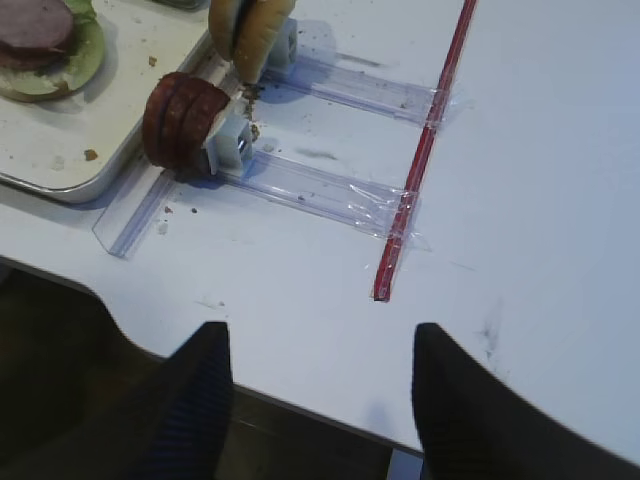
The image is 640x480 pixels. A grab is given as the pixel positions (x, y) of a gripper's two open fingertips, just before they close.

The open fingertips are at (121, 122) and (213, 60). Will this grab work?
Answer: No

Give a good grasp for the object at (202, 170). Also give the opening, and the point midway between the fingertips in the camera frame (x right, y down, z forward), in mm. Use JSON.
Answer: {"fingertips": [[126, 148], [262, 123]], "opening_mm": 90, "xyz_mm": [-84, -60, 327]}

